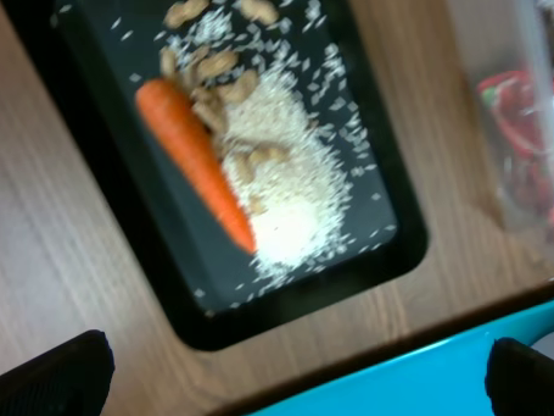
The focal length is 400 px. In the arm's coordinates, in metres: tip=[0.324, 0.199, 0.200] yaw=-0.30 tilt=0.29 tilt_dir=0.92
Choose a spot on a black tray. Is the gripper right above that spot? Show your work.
Black tray: at (184, 249)
Where the gripper would land: (272, 212)
Error right in the picture ≈ -0.066 m
Error up in the picture ≈ -0.031 m
Picture right, in the arm's axes = (cos(yaw), sin(yaw)) = (cos(-0.30), sin(-0.30)) = (0.955, -0.296)
Picture up, in the arm's axes = (-sin(yaw), cos(yaw)) = (0.296, 0.955)
Move = error right * picture right + error up * picture up = -0.066 * (0.955, -0.296) + (-0.031) * (0.296, 0.955) = (-0.072, -0.010) m
Target = tip + move = (0.324, 0.199) + (-0.072, -0.010) = (0.252, 0.189) m
Length of the move = sqrt((-0.072)^2 + (-0.010)^2) = 0.073 m
Lined up (within 0.02 m)? 0.073 >= 0.02, so no
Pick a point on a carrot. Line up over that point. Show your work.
Carrot: at (179, 131)
Where the gripper would land: (272, 212)
Error right in the picture ≈ -0.060 m
Error up in the picture ≈ 0.056 m
Picture right, in the arm's axes = (cos(yaw), sin(yaw)) = (cos(-0.30), sin(-0.30)) = (0.955, -0.296)
Picture up, in the arm's axes = (-sin(yaw), cos(yaw)) = (0.296, 0.955)
Move = error right * picture right + error up * picture up = -0.060 * (0.955, -0.296) + 0.056 * (0.296, 0.955) = (-0.041, 0.071) m
Target = tip + move = (0.324, 0.199) + (-0.041, 0.071) = (0.283, 0.270) m
Length of the move = sqrt((-0.041)^2 + 0.071^2) = 0.082 m
Lined up already (within 0.02 m)? 0.082 >= 0.02, so no
